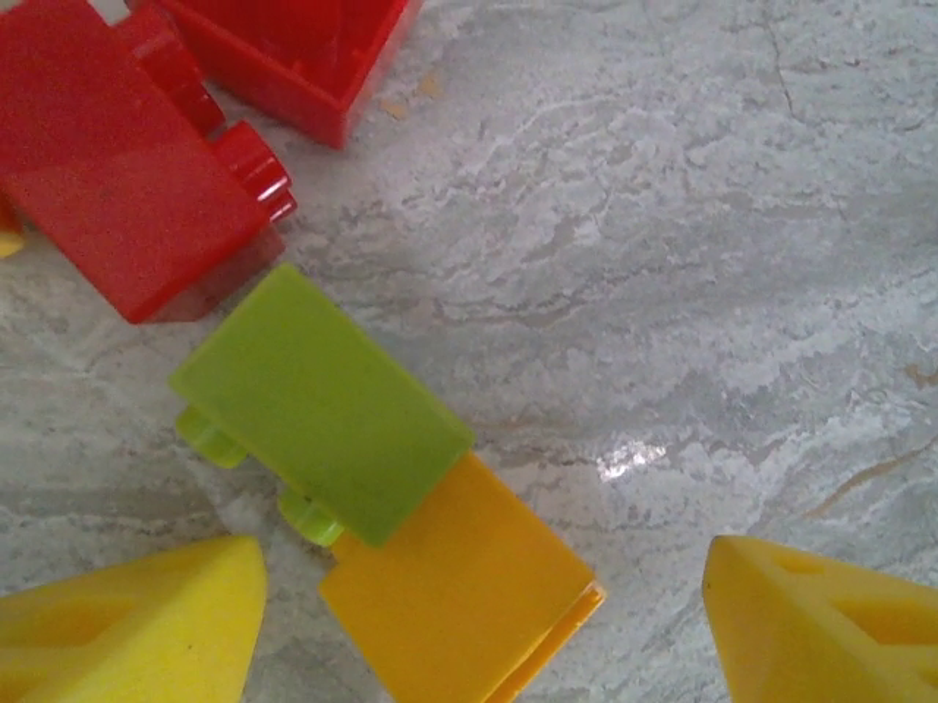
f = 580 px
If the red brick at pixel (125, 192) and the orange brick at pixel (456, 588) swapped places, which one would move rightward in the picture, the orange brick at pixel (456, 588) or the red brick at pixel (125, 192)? the red brick
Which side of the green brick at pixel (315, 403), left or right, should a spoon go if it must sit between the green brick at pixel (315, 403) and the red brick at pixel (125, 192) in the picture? left
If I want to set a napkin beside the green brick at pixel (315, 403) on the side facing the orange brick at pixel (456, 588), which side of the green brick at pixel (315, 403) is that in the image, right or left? right
